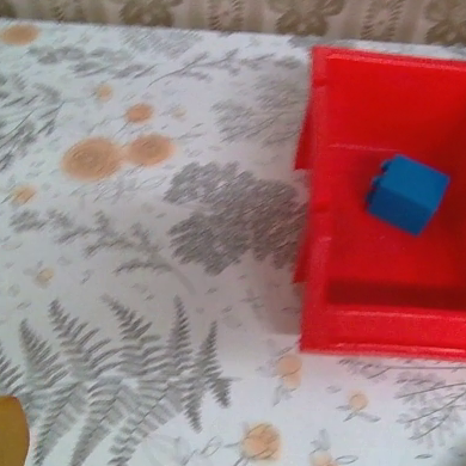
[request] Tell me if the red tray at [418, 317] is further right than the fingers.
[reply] yes
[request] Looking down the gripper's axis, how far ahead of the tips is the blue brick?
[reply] 20.8 centimeters
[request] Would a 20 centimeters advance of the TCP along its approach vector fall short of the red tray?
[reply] no
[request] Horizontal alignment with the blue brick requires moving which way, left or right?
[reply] right
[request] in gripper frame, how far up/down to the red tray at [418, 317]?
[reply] 6.4 centimeters down
